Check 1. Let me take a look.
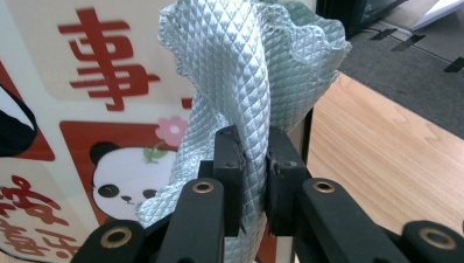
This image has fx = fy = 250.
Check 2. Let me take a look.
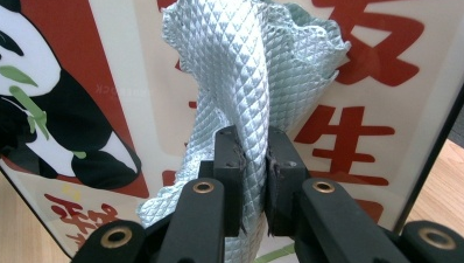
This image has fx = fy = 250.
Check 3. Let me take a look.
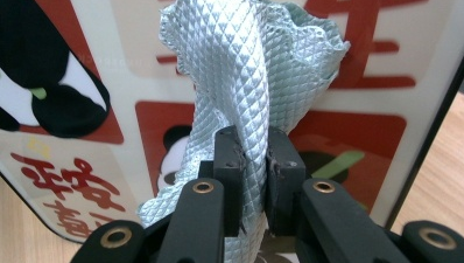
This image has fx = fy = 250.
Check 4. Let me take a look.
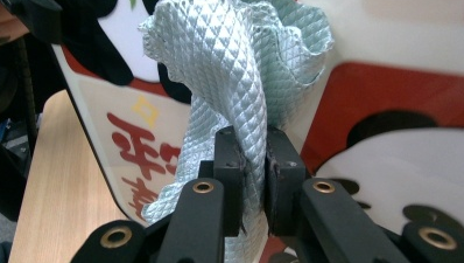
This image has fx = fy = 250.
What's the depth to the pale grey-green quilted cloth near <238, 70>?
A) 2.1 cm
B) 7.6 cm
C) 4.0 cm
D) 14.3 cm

B

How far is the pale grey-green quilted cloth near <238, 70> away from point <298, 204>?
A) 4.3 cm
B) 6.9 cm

A

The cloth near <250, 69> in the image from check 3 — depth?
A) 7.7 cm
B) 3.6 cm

A

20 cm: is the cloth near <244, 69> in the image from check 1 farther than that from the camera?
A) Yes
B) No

B

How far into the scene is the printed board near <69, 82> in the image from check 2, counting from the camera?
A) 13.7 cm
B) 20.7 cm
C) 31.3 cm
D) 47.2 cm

A

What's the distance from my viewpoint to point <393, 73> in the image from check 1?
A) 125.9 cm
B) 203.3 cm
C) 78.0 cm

A

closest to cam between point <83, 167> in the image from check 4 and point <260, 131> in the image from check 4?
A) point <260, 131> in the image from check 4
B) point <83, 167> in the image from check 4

A

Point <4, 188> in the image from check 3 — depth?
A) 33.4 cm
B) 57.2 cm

A

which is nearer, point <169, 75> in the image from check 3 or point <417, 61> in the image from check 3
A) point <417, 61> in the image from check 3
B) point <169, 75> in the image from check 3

A

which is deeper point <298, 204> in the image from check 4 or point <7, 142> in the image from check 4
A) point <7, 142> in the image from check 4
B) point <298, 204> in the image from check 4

A

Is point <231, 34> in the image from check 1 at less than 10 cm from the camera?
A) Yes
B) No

A

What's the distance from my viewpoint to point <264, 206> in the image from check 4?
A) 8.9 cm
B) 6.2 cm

A

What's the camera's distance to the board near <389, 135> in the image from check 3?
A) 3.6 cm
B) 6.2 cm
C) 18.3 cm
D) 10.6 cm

D

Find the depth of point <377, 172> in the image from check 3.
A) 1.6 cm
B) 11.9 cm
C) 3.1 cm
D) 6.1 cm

B

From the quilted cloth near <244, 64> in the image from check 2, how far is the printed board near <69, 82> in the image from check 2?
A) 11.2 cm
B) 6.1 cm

A

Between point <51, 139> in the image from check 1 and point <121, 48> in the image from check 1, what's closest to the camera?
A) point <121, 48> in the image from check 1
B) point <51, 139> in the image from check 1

A

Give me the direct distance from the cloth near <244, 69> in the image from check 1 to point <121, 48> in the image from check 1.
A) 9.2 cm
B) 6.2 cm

B

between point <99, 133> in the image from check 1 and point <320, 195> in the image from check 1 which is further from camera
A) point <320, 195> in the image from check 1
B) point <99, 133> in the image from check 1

B

